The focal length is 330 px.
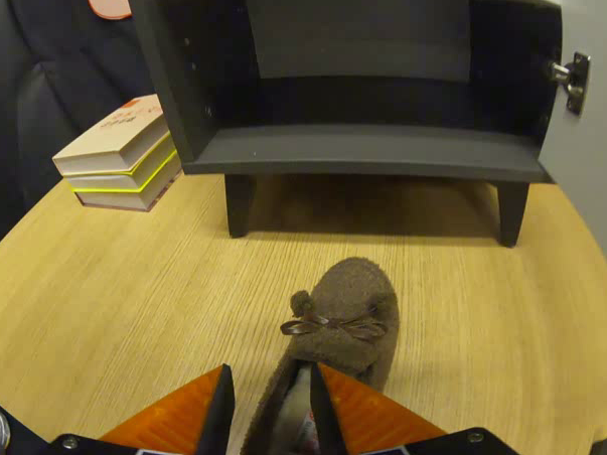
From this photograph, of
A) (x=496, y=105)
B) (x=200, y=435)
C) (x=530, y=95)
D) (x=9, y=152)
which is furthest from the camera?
(x=9, y=152)

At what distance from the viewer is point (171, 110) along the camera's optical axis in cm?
27.7

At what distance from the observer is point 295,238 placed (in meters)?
0.37

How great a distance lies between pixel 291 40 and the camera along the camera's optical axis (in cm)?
46.4

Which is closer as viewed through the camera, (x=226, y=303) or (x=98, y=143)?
(x=226, y=303)

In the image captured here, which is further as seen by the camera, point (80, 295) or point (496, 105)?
point (496, 105)

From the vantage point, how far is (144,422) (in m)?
0.09

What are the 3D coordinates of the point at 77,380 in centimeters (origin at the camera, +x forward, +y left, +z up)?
(24.9, 23.4, -18.4)

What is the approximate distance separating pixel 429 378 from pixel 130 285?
1.098 feet

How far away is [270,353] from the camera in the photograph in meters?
0.27

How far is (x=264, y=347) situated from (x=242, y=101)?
1.208 feet

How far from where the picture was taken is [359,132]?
34.5cm

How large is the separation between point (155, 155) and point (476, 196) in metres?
0.47

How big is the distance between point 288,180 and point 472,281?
283mm

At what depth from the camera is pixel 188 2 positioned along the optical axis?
0.25m

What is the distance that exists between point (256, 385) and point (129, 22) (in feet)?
2.89

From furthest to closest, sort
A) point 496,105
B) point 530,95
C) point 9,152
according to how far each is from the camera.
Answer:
point 9,152 > point 496,105 > point 530,95

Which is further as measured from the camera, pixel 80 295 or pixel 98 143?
pixel 98 143

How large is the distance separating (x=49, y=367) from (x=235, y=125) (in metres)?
0.40

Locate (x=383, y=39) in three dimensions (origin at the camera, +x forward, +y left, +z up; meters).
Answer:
(0.445, -0.137, 0.350)

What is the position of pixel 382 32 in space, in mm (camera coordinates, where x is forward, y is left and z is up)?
(436, -136, 362)

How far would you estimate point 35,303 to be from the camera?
1.059 feet

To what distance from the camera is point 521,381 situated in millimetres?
221
